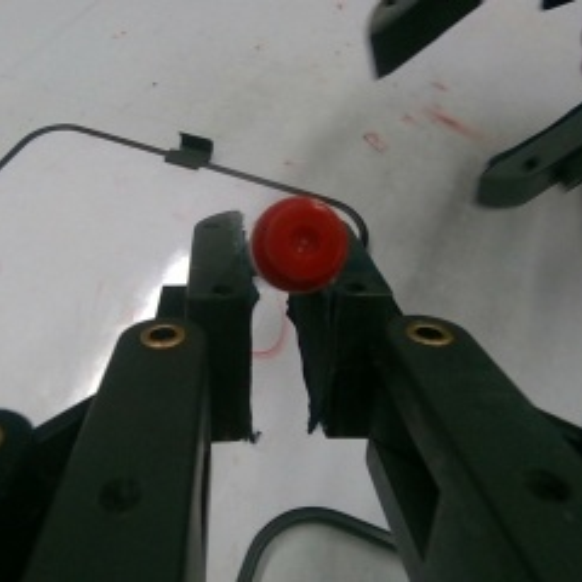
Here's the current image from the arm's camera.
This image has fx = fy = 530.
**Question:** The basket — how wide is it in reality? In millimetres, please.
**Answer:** I'd need a view that shows the basket, and this one doesn't.

